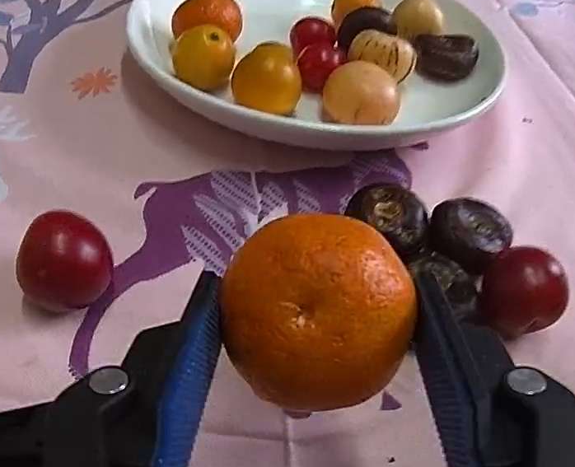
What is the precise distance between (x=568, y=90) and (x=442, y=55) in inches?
5.04

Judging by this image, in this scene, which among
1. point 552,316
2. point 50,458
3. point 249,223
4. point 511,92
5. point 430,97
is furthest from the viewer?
point 511,92

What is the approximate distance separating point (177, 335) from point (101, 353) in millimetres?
111

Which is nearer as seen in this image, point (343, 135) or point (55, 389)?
point (55, 389)

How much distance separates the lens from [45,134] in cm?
26.2

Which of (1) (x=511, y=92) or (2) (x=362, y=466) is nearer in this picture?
(2) (x=362, y=466)

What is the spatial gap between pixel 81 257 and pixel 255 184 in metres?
0.101

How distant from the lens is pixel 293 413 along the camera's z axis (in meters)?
0.180

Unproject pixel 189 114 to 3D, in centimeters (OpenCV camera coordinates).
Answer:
(-5.6, -6.7, 28.0)

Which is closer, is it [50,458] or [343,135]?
[50,458]

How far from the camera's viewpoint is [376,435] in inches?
6.92

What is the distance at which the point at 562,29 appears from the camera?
1.349 ft

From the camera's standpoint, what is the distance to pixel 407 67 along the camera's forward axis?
28.6 cm

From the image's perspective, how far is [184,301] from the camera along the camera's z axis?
208 millimetres

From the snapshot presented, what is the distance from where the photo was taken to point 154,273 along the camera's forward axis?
0.215 metres

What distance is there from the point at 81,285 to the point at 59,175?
0.288ft

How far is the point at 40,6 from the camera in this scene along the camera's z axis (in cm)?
36.6

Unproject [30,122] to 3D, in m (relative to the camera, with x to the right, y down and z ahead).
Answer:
(-0.153, -0.061, 0.268)

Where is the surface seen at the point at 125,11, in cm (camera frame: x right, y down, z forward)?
(-12.9, -16.9, 35.4)

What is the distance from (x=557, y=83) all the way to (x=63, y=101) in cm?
36.3

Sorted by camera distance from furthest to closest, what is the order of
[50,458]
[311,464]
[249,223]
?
[249,223], [311,464], [50,458]

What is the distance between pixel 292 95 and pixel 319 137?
0.035 meters

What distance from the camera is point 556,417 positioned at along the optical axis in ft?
0.212
